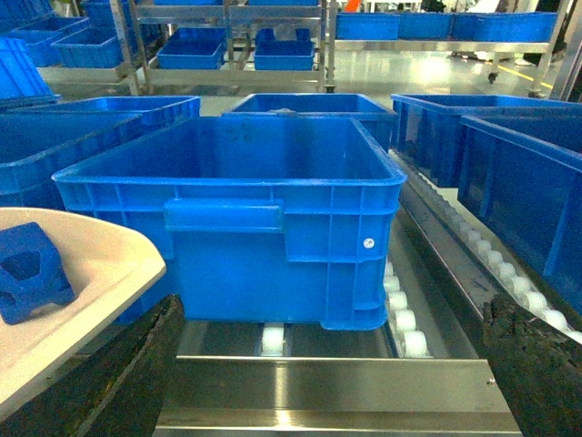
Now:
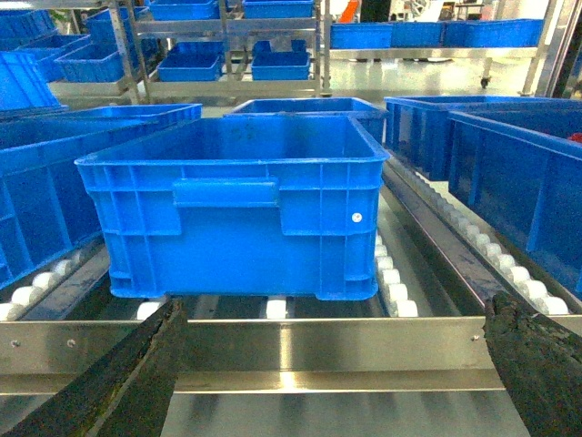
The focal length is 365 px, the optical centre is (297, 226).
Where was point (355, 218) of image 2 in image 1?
[366, 244]
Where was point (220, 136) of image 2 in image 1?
[215, 136]
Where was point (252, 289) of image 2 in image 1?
[249, 316]
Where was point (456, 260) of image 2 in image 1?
[469, 286]
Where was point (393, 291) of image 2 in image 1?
[400, 318]
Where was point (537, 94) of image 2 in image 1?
[552, 95]
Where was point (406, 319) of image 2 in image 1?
[417, 360]
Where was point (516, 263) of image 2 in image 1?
[532, 288]
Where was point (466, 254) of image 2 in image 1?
[479, 279]
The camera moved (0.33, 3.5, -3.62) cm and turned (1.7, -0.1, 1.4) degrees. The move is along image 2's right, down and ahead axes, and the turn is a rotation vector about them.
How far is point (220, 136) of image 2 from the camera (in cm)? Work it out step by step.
In image 1: (215, 136)
Lens distortion: small
Without the rotation = (215, 136) rotated by (-1.7, 0.1, -1.4) degrees = (214, 149)
Disparity in y = 149 - 136 = 13 px
Pixels from centre = 149 - 226 = -77 px
Depth = (focal length · move down - pixels from centre · move ahead) / disparity = (365 · 3.5 - (-77) · (-3.62)) / 13 = (1277.5 - 278.74) / 13 = 998.76 / 13 = 76.8 cm
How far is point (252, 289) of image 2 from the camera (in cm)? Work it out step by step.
In image 1: (249, 316)
Lens distortion: small
Without the rotation = (249, 316) rotated by (-1.7, 0.1, -1.4) degrees = (252, 329)
Disparity in y = 329 - 289 = 40 px
Pixels from centre = 329 - 226 = 103 px
Depth = (focal length · move down - pixels from centre · move ahead) / disparity = (365 · 3.5 - 103 · (-3.62)) / 40 = (1277.5 - (-372.86)) / 40 = 1650.36 / 40 = 41.3 cm
